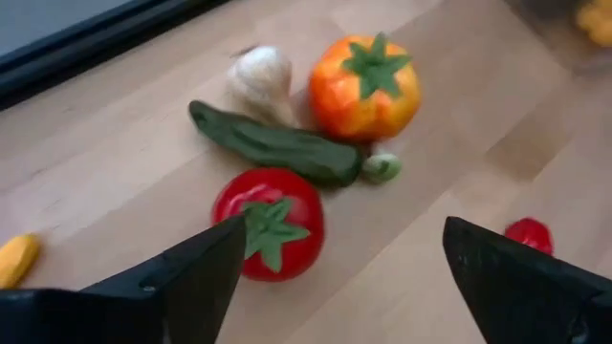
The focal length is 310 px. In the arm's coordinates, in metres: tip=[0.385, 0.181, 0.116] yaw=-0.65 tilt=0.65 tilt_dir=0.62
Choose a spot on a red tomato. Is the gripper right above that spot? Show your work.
Red tomato: pixel (268, 222)
Where the gripper would land: (302, 241)
Error right in the image ≈ -0.020 m
Error up in the image ≈ 0.010 m
Image right, in the arm's axes = (cos(yaw), sin(yaw)) = (cos(-0.65), sin(-0.65)) = (0.796, -0.605)
Image up, in the arm's axes = (-sin(yaw), cos(yaw)) = (0.605, 0.796)
Move = error right × image right + error up × image up = -0.020 × (0.796, -0.605) + 0.010 × (0.605, 0.796) = (-0.010, 0.020) m
Target = tip + move = (0.385, 0.181) + (-0.010, 0.020) = (0.375, 0.201) m
Distance to move = √((-0.010)² + 0.020²) = 0.022 m
Lined up (within 0.02 m)? 0.022 ≥ 0.02, so no
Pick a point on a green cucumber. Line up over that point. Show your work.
Green cucumber: pixel (273, 144)
Where the gripper would land: (302, 241)
Error right in the image ≈ -0.015 m
Error up in the image ≈ 0.065 m
Image right, in the arm's axes = (cos(yaw), sin(yaw)) = (cos(-0.65), sin(-0.65)) = (0.796, -0.605)
Image up, in the arm's axes = (-sin(yaw), cos(yaw)) = (0.605, 0.796)
Move = error right × image right + error up × image up = -0.015 × (0.796, -0.605) + 0.065 × (0.605, 0.796) = (0.027, 0.061) m
Target = tip + move = (0.385, 0.181) + (0.027, 0.061) = (0.412, 0.242) m
Distance to move = √(0.027² + 0.061²) = 0.067 m
Lined up already (within 0.02 m)? 0.067 ≥ 0.02, so no
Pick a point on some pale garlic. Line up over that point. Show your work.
Pale garlic: pixel (260, 77)
Where the gripper would land: (302, 241)
Error right in the image ≈ -0.027 m
Error up in the image ≈ 0.108 m
Image right, in the arm's axes = (cos(yaw), sin(yaw)) = (cos(-0.65), sin(-0.65)) = (0.796, -0.605)
Image up, in the arm's axes = (-sin(yaw), cos(yaw)) = (0.605, 0.796)
Move = error right × image right + error up × image up = -0.027 × (0.796, -0.605) + 0.108 × (0.605, 0.796) = (0.044, 0.102) m
Target = tip + move = (0.385, 0.181) + (0.044, 0.102) = (0.429, 0.283) m
Distance to move = √(0.044² + 0.102²) = 0.111 m
Lined up already (within 0.02 m)? 0.111 ≥ 0.02, so no
